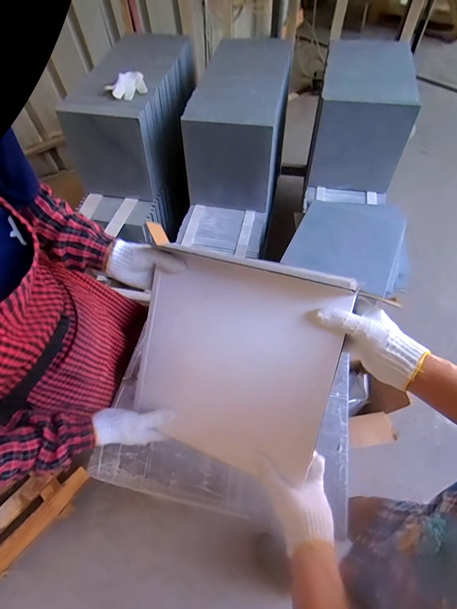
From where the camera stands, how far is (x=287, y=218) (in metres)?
1.813

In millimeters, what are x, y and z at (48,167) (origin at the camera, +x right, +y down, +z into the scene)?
(-1275, -971, 2182)

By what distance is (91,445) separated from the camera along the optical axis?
48.4cm

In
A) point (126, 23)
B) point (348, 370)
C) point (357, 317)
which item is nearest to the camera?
point (357, 317)

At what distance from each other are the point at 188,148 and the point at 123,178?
321 mm

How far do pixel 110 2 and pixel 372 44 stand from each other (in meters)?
1.622

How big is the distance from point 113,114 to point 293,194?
107.1 cm

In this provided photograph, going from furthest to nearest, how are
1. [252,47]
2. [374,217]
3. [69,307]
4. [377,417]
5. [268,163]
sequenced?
[252,47] > [268,163] > [374,217] > [377,417] > [69,307]

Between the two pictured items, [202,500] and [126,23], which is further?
[126,23]

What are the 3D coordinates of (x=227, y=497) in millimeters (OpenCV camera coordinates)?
(-1, 361, 576)

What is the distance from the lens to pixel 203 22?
2.141 meters

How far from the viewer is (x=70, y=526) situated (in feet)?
3.406

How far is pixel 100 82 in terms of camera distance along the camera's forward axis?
1172 mm

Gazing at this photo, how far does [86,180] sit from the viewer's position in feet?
4.293

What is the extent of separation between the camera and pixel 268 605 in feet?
3.135

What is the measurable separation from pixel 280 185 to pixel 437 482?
154.9cm

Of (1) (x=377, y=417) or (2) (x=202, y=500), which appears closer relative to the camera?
(2) (x=202, y=500)

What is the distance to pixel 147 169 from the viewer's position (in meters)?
1.205

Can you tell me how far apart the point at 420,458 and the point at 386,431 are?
1.786 ft

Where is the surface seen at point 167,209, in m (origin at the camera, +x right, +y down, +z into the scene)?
(-0.270, -0.419, 1.364)

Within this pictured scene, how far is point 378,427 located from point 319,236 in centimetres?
58.1

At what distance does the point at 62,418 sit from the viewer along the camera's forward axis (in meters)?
0.469
